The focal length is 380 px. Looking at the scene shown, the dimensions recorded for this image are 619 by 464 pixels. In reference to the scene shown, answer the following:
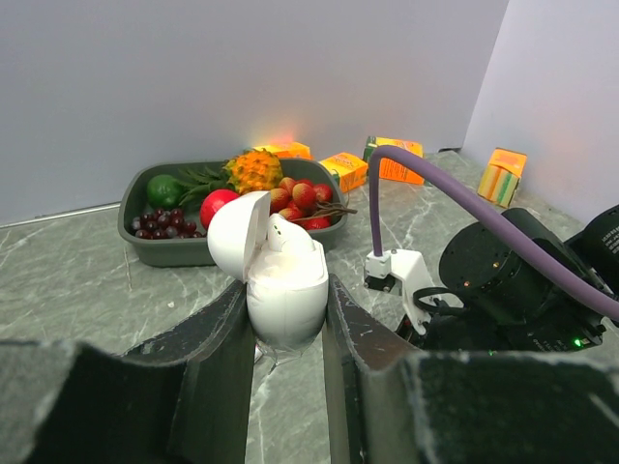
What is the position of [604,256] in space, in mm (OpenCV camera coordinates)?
(199, 15, 252)

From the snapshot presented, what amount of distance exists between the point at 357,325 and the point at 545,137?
3.013 feet

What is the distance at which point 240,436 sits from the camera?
0.331 feet

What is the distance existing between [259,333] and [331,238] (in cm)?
48.3

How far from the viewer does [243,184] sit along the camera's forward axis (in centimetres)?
65.4

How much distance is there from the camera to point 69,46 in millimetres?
560

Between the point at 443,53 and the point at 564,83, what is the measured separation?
0.25 metres

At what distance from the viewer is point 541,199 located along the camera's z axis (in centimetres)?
82.1

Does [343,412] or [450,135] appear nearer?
[343,412]

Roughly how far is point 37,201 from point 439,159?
0.87m

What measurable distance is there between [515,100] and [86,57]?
34.21 inches

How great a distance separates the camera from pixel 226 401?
83 millimetres

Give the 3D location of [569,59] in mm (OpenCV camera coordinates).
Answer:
(520, -349, 746)

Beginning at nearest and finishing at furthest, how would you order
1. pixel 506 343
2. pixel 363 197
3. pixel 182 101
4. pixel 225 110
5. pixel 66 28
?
1. pixel 506 343
2. pixel 66 28
3. pixel 182 101
4. pixel 225 110
5. pixel 363 197

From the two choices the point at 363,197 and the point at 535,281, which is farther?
the point at 363,197

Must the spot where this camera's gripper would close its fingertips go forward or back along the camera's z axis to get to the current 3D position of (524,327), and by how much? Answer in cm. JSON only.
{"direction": "forward", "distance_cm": 11.5}

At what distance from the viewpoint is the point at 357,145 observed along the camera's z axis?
2.960 ft

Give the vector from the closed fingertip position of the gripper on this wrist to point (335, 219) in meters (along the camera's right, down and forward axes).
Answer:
(0.049, -0.041, 0.461)

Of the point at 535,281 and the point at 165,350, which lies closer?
the point at 165,350

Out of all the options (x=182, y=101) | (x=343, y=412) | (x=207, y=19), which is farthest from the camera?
(x=182, y=101)

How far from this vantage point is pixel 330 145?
0.87 meters

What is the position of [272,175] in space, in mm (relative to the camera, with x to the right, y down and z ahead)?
(-63, -103, 666)

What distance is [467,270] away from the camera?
250mm

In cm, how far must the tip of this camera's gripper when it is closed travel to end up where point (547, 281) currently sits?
18.4

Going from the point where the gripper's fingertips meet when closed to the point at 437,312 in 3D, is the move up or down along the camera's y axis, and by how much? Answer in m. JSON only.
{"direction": "down", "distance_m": 0.049}

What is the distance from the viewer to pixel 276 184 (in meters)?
0.67

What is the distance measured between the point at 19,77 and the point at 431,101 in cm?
81.3
